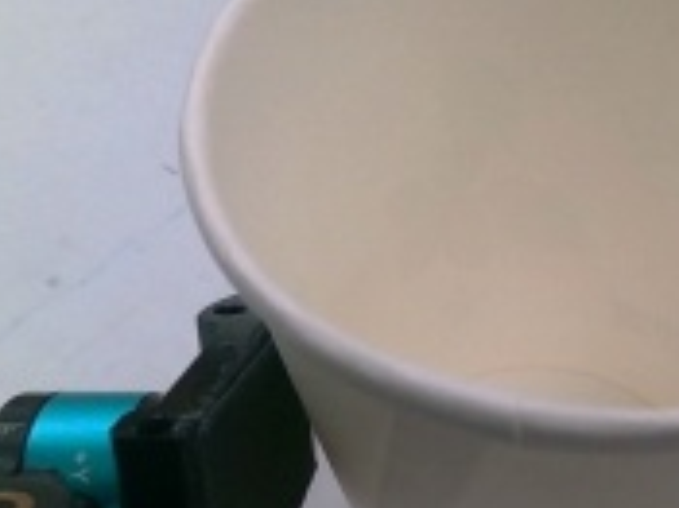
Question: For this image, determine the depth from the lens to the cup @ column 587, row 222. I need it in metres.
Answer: 0.101 m

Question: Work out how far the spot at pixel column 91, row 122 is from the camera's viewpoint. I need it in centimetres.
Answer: 21.8 cm

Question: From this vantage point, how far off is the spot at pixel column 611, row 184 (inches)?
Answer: 3.8 in

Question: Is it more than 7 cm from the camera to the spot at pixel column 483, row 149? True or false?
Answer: true

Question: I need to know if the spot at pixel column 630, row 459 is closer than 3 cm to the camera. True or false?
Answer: false

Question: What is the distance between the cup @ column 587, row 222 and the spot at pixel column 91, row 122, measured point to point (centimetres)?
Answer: 14.9 cm

